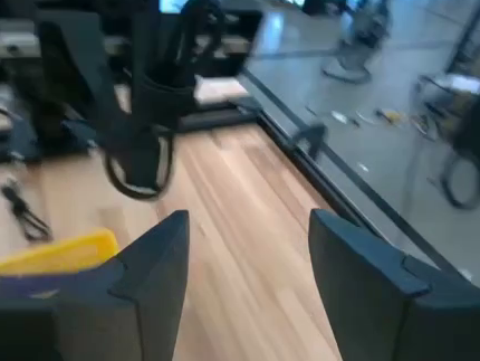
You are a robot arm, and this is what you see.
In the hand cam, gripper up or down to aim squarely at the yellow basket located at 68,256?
down
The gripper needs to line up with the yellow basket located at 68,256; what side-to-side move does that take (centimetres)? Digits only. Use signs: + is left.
+17.1
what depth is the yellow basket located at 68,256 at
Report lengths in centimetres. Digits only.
38.4
